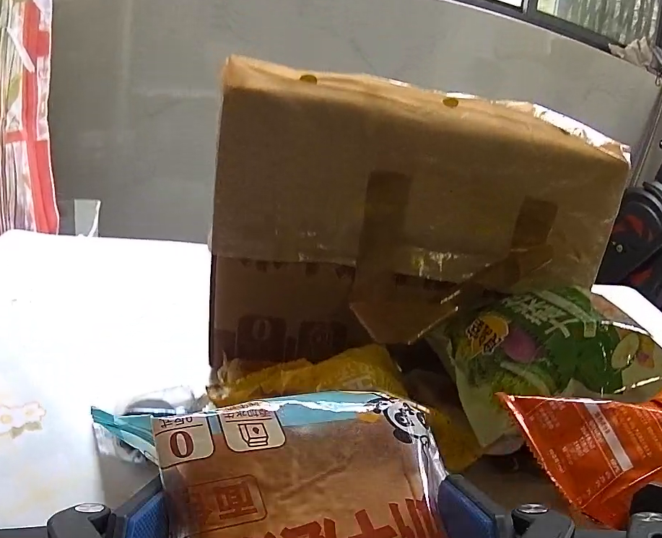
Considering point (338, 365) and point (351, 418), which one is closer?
point (351, 418)

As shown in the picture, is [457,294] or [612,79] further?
[612,79]

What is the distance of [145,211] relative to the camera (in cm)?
161.8

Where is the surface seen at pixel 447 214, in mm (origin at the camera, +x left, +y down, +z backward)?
(-80, -39, -369)

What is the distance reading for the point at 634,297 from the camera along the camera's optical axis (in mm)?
733

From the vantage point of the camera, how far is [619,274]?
1768 mm

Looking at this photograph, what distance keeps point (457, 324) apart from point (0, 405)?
1.077 ft

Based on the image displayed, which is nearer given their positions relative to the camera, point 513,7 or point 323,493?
point 323,493

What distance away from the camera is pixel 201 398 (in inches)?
14.61

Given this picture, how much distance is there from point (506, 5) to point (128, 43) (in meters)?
1.29

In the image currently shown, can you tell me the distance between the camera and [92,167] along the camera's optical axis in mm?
1514

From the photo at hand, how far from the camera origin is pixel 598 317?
0.29m

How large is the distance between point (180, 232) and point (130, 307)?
1.23m

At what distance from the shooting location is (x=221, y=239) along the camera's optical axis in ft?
1.20

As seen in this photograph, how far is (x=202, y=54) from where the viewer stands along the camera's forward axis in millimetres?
1474

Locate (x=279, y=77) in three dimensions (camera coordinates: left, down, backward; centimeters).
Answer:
(3.1, -12.3, -32.8)

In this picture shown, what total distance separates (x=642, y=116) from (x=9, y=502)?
7.595 feet

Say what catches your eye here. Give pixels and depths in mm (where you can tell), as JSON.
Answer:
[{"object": "small clear packet", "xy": [154, 405]}, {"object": "yellow bag", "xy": [335, 376], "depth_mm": 293}, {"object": "taped cardboard box", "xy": [407, 206], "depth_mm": 365}, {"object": "bread pack", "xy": [313, 524], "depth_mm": 118}]
